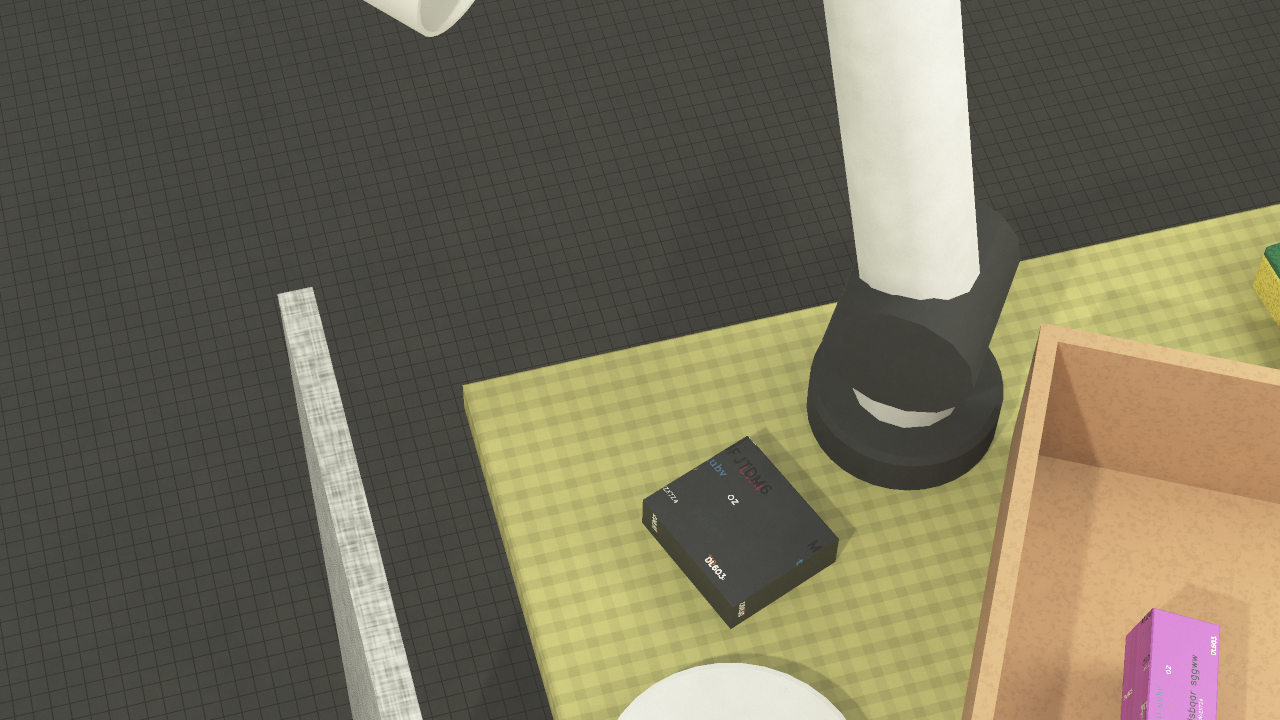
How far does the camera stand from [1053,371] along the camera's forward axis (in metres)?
1.429

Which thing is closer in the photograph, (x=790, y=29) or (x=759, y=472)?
(x=759, y=472)

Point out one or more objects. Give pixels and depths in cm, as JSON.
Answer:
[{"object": "box", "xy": [739, 531], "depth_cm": 144.0}]

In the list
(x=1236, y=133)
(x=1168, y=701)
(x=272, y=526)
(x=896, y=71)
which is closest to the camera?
(x=896, y=71)

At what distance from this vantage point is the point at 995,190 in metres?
2.633

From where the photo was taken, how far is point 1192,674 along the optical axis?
135.5 cm

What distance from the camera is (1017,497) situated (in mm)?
1348

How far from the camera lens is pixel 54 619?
7.656 ft

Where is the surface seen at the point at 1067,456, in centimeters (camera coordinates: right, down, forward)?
(25.3, 5.7, 149.6)

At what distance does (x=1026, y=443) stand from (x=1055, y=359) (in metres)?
0.073

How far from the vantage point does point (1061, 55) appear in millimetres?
2738

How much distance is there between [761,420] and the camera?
59.66 inches

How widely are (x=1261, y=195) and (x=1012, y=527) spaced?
4.586 feet

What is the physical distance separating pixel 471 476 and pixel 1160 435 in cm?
107.8

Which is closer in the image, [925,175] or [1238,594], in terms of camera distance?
[925,175]

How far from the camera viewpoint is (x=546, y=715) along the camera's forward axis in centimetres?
228.7

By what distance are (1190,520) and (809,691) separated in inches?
10.28

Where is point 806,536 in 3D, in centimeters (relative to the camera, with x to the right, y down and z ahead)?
(9.5, 10.1, 143.9)
